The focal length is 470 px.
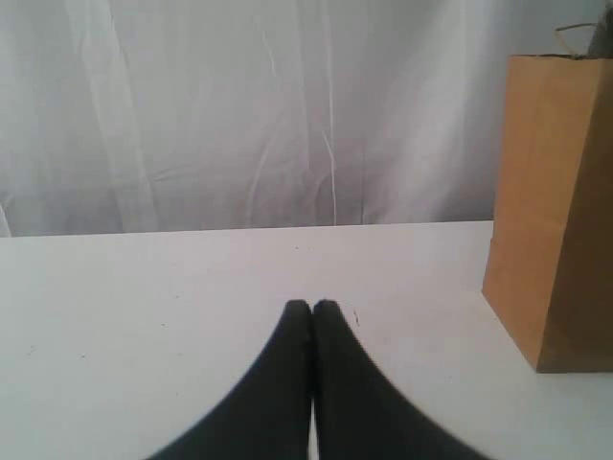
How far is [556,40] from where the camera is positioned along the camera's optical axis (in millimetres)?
719

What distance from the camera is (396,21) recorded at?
2.347 ft

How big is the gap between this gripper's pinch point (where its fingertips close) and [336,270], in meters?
0.50

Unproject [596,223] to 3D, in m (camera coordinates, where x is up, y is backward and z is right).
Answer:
(-0.012, -0.369, 0.226)

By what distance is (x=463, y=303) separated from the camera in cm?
53.6

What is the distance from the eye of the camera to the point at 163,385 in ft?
1.37

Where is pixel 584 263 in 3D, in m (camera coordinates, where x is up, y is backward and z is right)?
(-0.044, -0.383, 0.225)

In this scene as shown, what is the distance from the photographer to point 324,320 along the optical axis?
0.10 meters

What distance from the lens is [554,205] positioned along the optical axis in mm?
392

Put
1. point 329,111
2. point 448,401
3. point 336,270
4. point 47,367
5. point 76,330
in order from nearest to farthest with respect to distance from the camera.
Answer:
point 448,401 < point 47,367 < point 76,330 < point 336,270 < point 329,111

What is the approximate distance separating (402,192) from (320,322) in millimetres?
736

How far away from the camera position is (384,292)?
560mm

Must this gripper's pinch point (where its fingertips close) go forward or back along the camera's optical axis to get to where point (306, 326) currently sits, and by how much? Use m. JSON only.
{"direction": "back", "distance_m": 0.020}

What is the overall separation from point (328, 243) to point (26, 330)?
0.39m

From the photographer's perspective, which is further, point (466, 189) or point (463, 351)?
point (466, 189)

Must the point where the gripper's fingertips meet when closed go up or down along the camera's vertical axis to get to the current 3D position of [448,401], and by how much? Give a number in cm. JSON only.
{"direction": "down", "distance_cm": 12.7}

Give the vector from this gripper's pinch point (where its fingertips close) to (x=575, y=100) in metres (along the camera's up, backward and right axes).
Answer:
(0.114, -0.240, 0.202)

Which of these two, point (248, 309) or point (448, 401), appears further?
point (248, 309)

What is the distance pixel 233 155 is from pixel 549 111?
0.52m

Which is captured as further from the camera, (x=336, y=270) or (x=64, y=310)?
(x=336, y=270)

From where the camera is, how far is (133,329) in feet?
1.64

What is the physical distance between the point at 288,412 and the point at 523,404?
388mm

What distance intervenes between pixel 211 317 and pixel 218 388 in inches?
4.51

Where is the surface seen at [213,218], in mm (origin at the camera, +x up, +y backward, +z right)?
(-18, -845, -165)

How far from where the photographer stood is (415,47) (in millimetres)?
727

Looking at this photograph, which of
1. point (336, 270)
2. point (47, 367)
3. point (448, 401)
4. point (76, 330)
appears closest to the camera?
point (448, 401)

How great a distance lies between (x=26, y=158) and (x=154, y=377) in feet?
1.81
